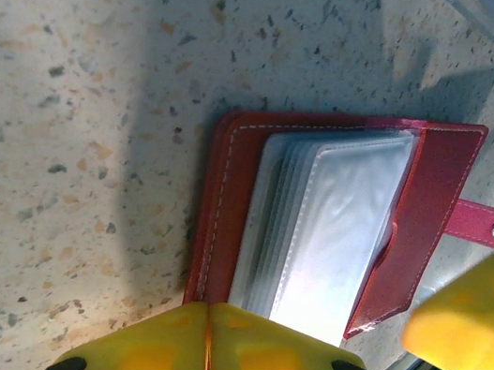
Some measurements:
Input: The wallet at pixel (429, 211) is how far from the camera in inches? Answer in JSON.
Output: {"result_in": 6.6}
Input: If the gripper were to line up with the wallet at pixel (429, 211), would it shift left or right? Answer in JSON.
Output: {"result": "right"}
